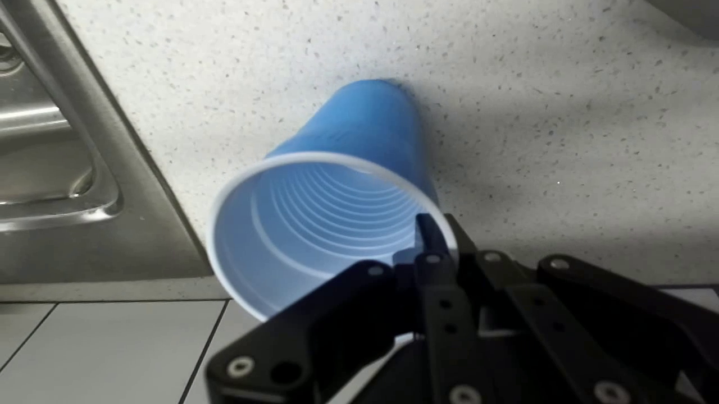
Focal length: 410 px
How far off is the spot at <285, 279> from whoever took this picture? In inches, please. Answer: Somewhere near 7.2 inches.
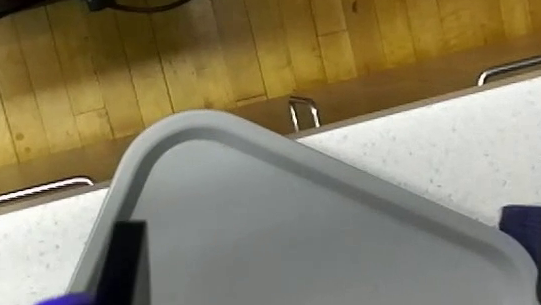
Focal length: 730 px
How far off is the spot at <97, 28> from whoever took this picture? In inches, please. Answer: Somewhere near 51.6 inches.
